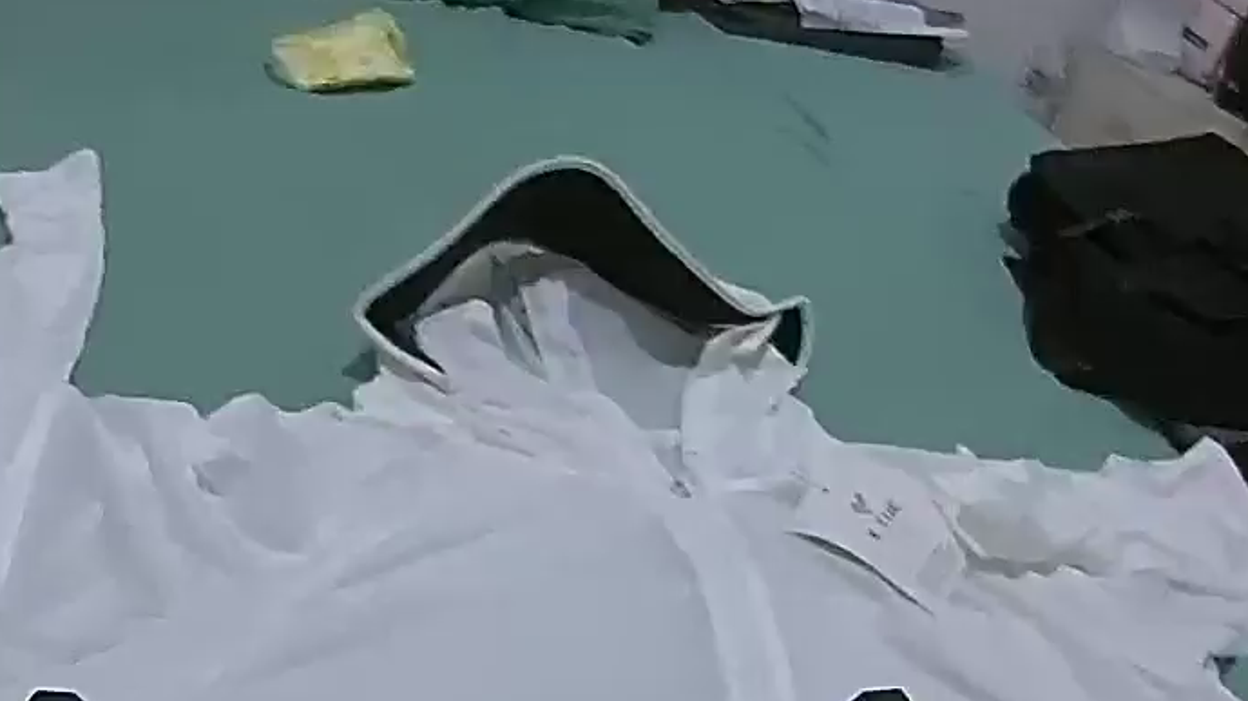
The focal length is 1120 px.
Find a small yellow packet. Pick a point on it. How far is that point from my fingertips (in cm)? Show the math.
Where the fingertips would meet: pixel (464, 694), depth ≈ 13.1 cm
Small yellow packet: pixel (355, 53), depth ≈ 93.4 cm
Ahead = object depth - fingertip depth = 93.4 - 13.1 = 80.3 cm
Right of the fingertips ≈ -9.6 cm
Down from the fingertips ≈ -33.8 cm
Total distance = √(ahead² + right² + down²) = √(80.3² + (-9.6)² + (-33.8)²) = 87.7 cm
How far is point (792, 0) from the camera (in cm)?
134.3
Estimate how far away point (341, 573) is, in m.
0.427
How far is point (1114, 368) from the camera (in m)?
0.663
